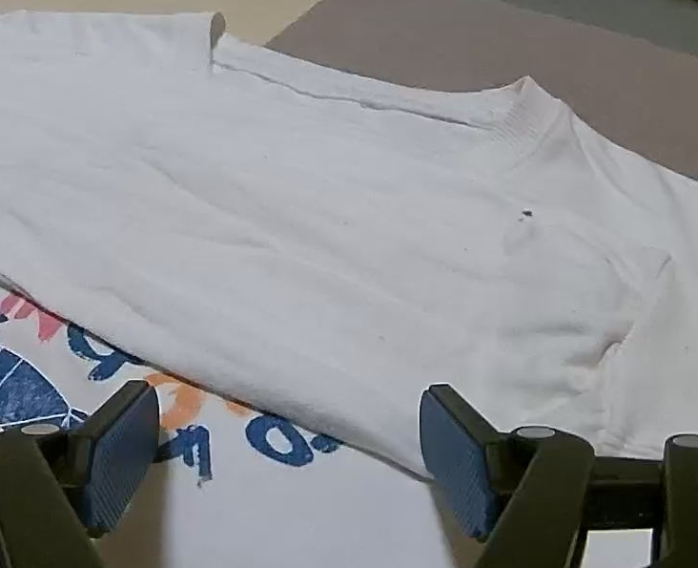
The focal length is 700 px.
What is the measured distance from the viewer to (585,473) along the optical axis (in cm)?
8.3

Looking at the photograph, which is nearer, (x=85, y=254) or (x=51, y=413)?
(x=51, y=413)

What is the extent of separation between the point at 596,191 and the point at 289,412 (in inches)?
5.38

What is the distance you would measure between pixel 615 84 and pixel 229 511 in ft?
0.861

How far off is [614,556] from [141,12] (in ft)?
1.087

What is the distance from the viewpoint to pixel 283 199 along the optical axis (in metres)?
0.224

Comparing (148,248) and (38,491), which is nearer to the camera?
(38,491)

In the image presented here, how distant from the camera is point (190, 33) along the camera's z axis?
30.3cm

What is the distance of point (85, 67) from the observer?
0.283m

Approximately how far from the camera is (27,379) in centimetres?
16.6

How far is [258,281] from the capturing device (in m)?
0.197

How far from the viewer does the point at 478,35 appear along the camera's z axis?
334 millimetres

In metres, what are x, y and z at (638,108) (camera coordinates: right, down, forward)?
(0.131, -0.076, 0.294)

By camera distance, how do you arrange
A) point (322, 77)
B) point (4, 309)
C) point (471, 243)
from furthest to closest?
point (322, 77) > point (471, 243) > point (4, 309)

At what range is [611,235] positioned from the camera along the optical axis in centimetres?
21.9

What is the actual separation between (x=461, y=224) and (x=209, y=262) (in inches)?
3.07

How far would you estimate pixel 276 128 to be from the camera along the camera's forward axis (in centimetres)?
25.4

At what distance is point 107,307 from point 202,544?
3.00 inches

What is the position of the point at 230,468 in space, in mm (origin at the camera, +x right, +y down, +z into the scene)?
(-26, 41, 154)

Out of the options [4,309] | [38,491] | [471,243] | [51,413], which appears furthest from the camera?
[471,243]

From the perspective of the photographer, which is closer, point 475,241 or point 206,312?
point 206,312

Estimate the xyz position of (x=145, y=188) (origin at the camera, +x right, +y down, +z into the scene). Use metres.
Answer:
(-0.067, -0.031, 0.226)

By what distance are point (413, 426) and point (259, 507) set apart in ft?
0.134
